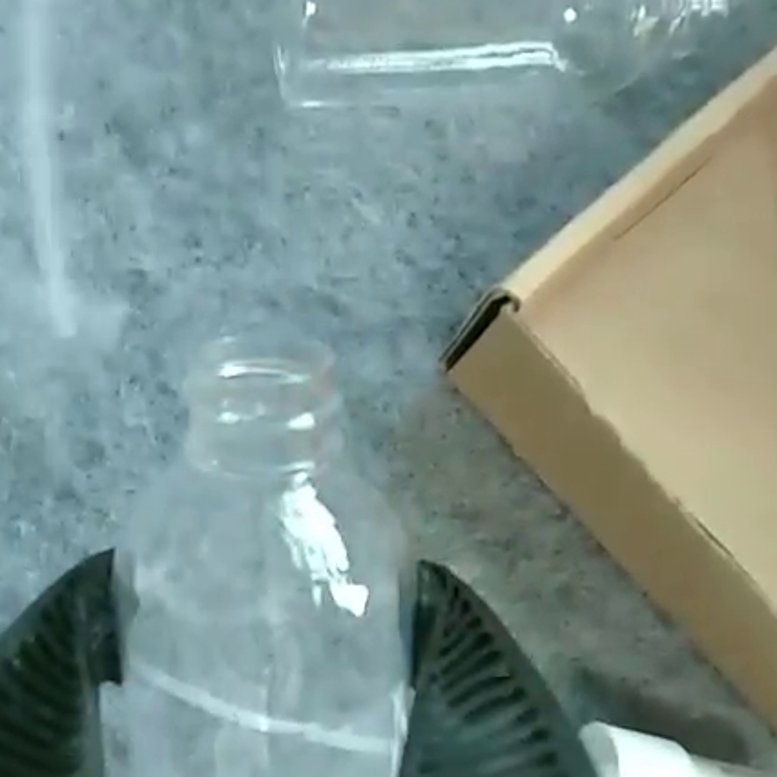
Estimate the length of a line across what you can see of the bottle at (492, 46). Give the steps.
Real size: about 11.7 cm
Edge pixels: (278, 46), (692, 46)
Size in the image = 692 - 278 = 414 px
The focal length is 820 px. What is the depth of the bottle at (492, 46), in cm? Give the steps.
Distance from the camera = focal length * real size / size in the image = 820 * 11.7 / 414 = 23.2 cm
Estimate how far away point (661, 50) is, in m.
0.230
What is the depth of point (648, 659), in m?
0.183
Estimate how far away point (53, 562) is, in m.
0.174
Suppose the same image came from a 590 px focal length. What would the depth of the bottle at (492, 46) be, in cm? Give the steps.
Distance from the camera = focal length * real size / size in the image = 590 * 11.7 / 414 = 16.7 cm
